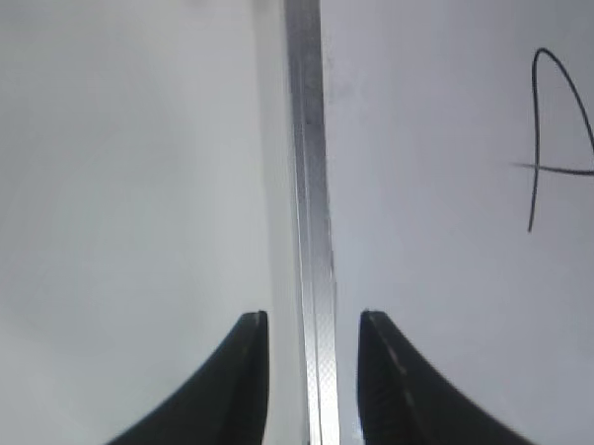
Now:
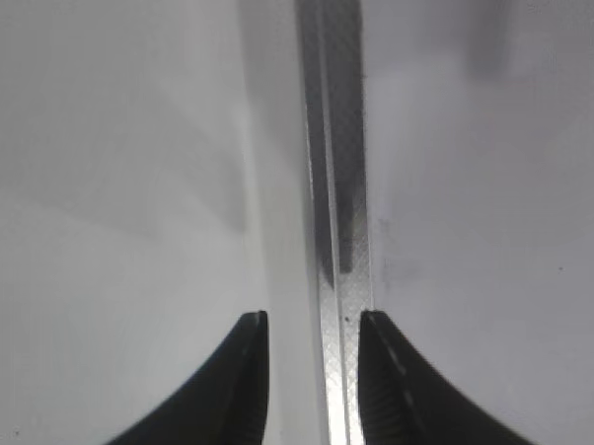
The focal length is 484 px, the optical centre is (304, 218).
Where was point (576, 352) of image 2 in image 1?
[459, 164]
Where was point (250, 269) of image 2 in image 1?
[254, 106]
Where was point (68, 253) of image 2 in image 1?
[140, 91]
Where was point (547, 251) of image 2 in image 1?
[438, 95]
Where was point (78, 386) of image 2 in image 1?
[140, 184]
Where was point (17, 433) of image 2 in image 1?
[96, 219]
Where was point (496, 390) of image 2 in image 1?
[410, 190]
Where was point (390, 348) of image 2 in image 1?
on the gripper
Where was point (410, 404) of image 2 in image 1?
on the gripper
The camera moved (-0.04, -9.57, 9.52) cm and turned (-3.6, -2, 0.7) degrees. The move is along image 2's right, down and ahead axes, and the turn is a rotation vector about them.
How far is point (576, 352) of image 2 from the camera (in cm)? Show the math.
In image 1: (459, 164)
Lens distortion: small
Without the rotation = (459, 164) rotated by (3.6, 2, -0.7) degrees = (479, 130)
Parallax in y = 130 − 352 = -222 px
Pixels from centre = 130 − 218 = -88 px
Depth = (focal length × move down − pixels from centre × move ahead) / parallax = (484 × (-9.57) − (-88) × 9.52) / (-222) = (-4631.88 − (-837.76)) / (-222) = -3794.12 / (-222) = 17.1 cm
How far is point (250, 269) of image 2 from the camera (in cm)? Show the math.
In image 1: (254, 106)
Lens distortion: small
Without the rotation = (254, 106) rotated by (3.6, 2, -0.7) degrees = (269, 74)
Parallax in y = 74 − 269 = -195 px
Pixels from centre = 74 − 218 = -144 px
Depth = (focal length × move down − pixels from centre × move ahead) / parallax = (484 × (-9.57) − (-144) × 9.52) / (-195) = (-4631.88 − (-1370.88)) / (-195) = -3261 / (-195) = 16.7 cm
